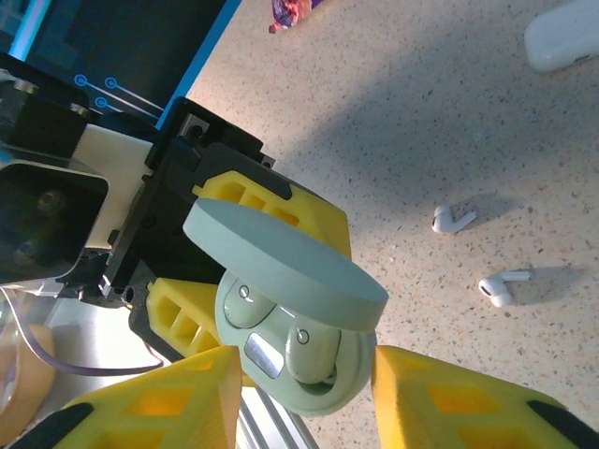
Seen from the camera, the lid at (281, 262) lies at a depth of 7.7 centimetres.
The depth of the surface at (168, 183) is 14.6 centimetres.
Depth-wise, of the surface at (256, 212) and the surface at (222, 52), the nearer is the surface at (256, 212).
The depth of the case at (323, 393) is 10.2 centimetres.
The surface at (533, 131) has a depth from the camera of 26.4 centimetres.
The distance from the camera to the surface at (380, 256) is 31.8 centimetres.
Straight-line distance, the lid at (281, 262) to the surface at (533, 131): 26.7 centimetres.
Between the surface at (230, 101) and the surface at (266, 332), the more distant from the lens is the surface at (230, 101).
